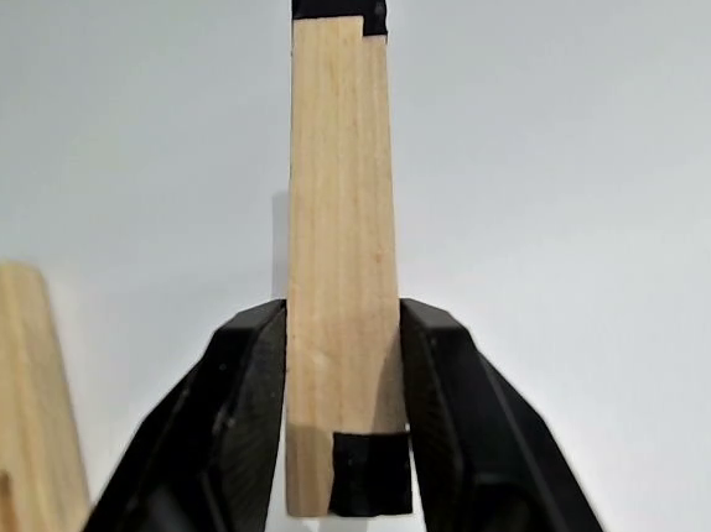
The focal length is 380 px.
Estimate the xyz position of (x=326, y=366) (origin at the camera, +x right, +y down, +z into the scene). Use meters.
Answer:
(-0.007, 0.024, 0.089)

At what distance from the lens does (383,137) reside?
107 mm

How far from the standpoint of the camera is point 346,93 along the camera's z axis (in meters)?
0.11

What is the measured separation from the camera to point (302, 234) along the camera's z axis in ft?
0.33

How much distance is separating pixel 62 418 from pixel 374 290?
0.14 m

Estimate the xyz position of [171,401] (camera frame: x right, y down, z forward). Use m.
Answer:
(-0.031, 0.023, 0.062)

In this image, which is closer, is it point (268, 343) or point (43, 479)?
point (268, 343)

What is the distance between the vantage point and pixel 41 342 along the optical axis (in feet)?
0.52

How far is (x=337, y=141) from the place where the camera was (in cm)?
10.8

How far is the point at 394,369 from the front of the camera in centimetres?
8.8

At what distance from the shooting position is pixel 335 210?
0.10m

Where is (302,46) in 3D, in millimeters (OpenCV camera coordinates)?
(-16, -65, 116)

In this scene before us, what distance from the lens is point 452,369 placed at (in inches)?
2.52

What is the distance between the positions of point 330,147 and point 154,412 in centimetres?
7.8

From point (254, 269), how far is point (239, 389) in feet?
0.34

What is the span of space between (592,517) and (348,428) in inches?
1.93

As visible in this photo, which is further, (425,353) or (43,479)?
(43,479)

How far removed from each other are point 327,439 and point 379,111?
0.09 meters

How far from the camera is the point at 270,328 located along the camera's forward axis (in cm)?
7.9

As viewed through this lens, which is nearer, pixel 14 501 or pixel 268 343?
pixel 268 343
